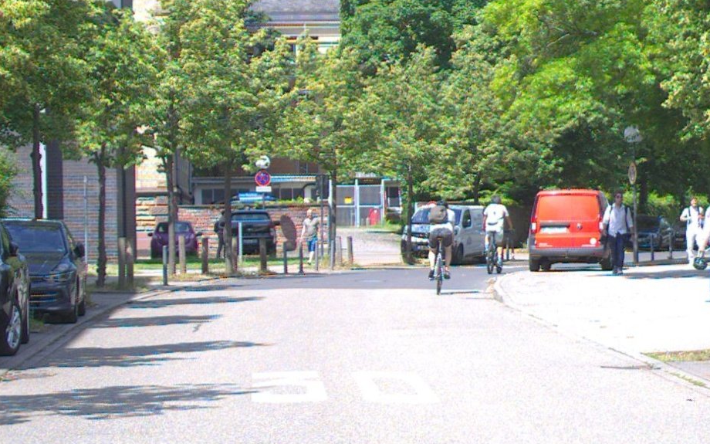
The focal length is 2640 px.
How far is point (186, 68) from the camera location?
170ft

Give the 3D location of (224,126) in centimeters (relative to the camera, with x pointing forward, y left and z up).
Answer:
(5931, 291, 213)

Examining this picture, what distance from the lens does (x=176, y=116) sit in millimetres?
51465

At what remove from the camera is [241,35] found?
64449 mm

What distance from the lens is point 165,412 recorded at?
2012cm

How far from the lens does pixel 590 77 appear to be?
67664 millimetres

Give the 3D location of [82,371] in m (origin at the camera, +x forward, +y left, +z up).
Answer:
(26.40, 2.70, -1.48)

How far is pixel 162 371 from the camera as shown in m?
25.7

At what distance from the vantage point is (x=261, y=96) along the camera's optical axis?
5859 centimetres

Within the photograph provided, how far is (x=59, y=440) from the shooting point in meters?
17.9

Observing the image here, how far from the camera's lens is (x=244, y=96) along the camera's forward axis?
192ft

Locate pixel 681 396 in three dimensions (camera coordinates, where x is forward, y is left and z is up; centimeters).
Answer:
(2234, -277, -147)
